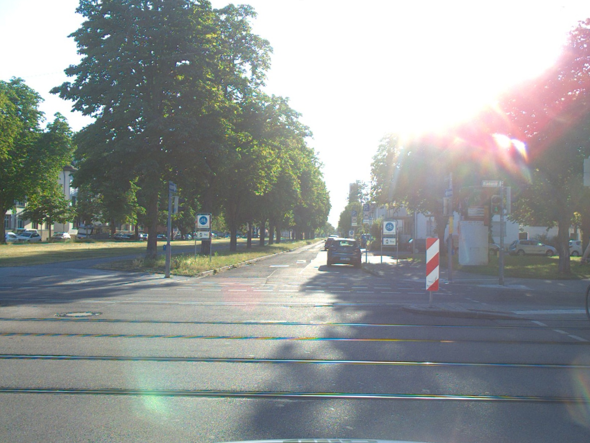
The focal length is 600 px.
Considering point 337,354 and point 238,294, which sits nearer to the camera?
point 337,354

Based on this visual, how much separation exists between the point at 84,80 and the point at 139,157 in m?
4.54

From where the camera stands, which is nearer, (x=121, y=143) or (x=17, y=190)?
(x=121, y=143)

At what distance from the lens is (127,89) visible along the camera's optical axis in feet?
83.4

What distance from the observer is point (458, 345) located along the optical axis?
8027mm

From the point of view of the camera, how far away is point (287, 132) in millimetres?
34851

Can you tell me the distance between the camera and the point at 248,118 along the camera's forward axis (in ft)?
120

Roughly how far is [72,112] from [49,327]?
752 inches

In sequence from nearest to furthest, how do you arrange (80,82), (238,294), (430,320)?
(430,320) < (238,294) < (80,82)

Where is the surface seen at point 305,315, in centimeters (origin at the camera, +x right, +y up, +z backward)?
(20, -166, -1097)

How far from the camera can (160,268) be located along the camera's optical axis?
24.4 metres

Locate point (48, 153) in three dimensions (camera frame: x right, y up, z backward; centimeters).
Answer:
(-2437, 640, -5896)

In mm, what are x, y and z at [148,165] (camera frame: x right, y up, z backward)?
(-5914, 2152, -24034)

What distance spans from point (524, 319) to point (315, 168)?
6269cm

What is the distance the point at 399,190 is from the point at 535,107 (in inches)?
580

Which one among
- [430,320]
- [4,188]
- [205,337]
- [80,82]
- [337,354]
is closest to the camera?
[337,354]

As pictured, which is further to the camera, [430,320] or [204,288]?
[204,288]

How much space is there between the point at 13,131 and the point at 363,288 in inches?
1671

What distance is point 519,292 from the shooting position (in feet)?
56.4

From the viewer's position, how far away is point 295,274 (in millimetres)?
23584

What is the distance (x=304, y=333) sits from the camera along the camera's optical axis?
8.92m

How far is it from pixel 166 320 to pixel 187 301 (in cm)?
322

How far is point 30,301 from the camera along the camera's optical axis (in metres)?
13.0
